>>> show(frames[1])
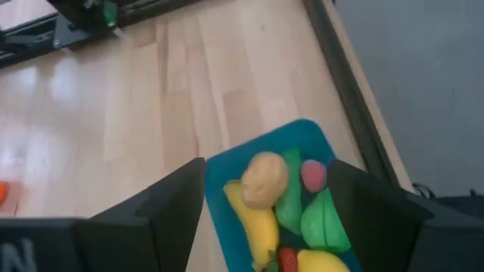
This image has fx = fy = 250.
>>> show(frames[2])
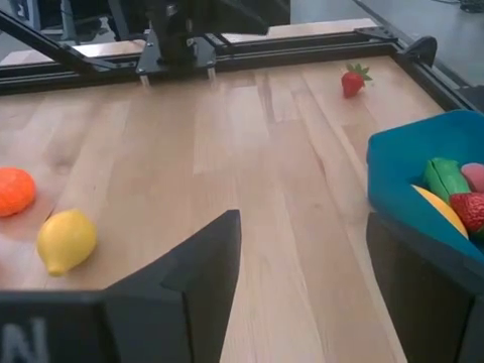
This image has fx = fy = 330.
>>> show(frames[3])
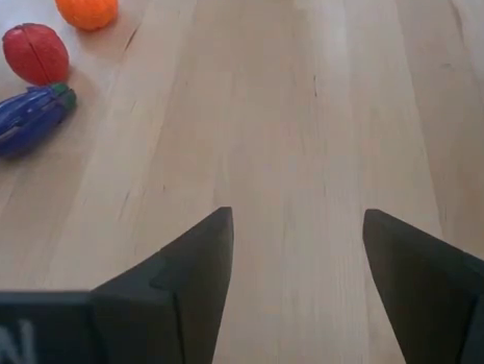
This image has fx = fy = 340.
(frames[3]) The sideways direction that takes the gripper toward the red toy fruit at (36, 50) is left.
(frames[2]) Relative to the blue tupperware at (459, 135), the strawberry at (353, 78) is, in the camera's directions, 7.7 cm to the left, 9.7 cm up and 13.1 cm forward.
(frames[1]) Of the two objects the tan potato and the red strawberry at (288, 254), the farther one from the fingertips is the red strawberry.
